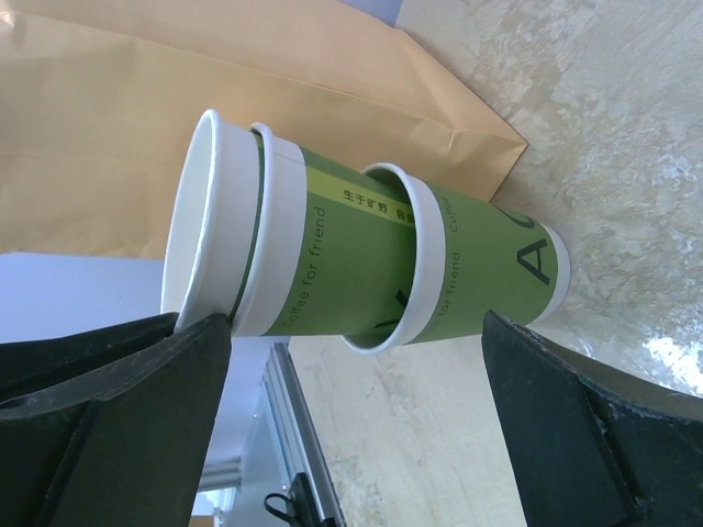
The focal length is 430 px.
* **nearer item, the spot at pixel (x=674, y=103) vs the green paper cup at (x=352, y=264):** The green paper cup at (x=352, y=264)
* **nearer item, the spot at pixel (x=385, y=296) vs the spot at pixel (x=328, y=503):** The spot at pixel (x=385, y=296)
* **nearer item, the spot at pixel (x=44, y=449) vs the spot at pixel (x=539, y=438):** The spot at pixel (x=44, y=449)
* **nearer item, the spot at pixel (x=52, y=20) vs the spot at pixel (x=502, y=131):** The spot at pixel (x=52, y=20)
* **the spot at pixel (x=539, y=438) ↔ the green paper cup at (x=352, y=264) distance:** 8.1 cm
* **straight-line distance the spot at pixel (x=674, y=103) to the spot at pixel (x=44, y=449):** 24.7 cm
